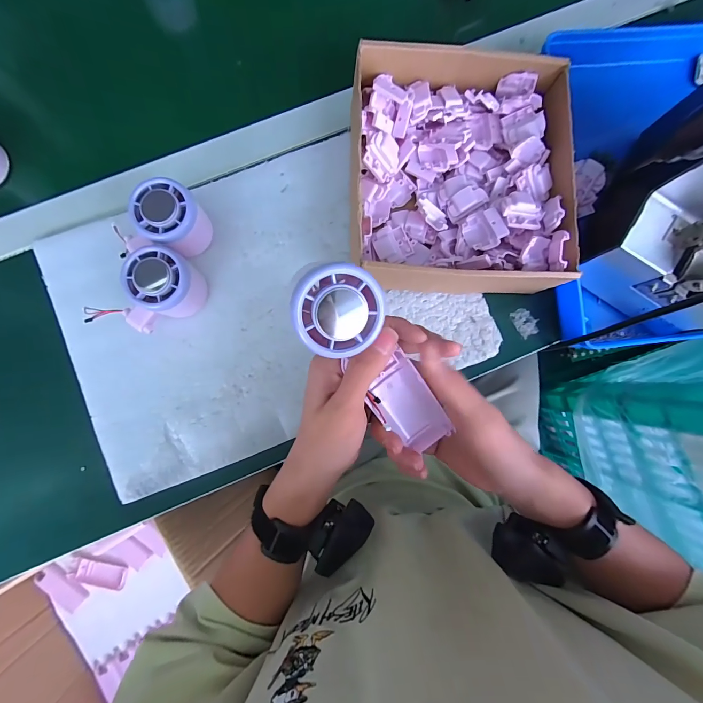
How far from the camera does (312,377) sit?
0.25 metres

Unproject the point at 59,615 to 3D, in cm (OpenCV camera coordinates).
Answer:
(-55.6, 50.2, 66.3)

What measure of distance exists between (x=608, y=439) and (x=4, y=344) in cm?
81.4

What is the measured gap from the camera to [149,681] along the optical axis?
0.25m

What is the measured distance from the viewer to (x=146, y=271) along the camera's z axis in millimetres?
300

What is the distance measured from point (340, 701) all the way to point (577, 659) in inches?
5.22

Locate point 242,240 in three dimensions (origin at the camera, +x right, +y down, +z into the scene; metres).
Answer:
(-0.112, -0.114, 0.358)

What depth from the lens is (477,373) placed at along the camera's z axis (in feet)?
1.17

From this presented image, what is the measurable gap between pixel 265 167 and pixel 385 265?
0.607 feet

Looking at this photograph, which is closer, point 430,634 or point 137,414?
point 430,634

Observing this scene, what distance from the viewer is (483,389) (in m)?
0.55

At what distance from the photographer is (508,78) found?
32.7 cm

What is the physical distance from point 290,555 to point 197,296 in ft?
0.83

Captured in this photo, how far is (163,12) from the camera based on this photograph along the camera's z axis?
410mm

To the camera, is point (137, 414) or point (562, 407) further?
point (562, 407)

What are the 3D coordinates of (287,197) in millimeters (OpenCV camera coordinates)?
(-67, -159, 361)

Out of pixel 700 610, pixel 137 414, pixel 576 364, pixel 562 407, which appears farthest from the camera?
pixel 576 364

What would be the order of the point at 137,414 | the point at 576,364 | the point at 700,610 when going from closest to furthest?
1. the point at 700,610
2. the point at 137,414
3. the point at 576,364

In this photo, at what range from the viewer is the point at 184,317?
34.6cm

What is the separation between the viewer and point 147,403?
34.1cm

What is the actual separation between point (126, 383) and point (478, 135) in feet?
1.40

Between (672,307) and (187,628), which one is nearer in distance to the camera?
(672,307)

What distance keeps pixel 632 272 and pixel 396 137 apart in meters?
0.25
